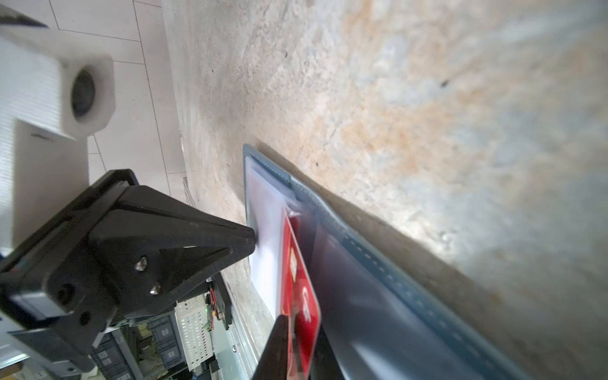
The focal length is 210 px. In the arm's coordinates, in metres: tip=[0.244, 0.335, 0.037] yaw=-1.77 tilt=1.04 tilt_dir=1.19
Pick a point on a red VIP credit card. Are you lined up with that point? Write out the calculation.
Red VIP credit card: at (300, 307)
Going straight down, the gripper lands at: (329, 307)
Offset right in the picture ~ 0.006 m, ignoring height (the point only appears left of the landing spot because of the viewpoint)
Offset up in the picture ~ 0.015 m
Picture right, in the arm's axes = (cos(yaw), sin(yaw)) = (cos(-1.77), sin(-1.77)) = (-0.198, -0.980)
Picture up, in the arm's axes = (-sin(yaw), cos(yaw)) = (0.980, -0.198)
Move = offset right * picture right + offset up * picture up = 0.006 * (-0.198, -0.980) + 0.015 * (0.980, -0.198) = (0.014, -0.009) m
New position = tip + move = (0.244, 0.335) + (0.014, -0.009) = (0.258, 0.326) m
Length of the move = sqrt(0.014**2 + (-0.009)**2) = 0.017 m
Lined up (within 0.02 m)? 0.017 < 0.02, so yes
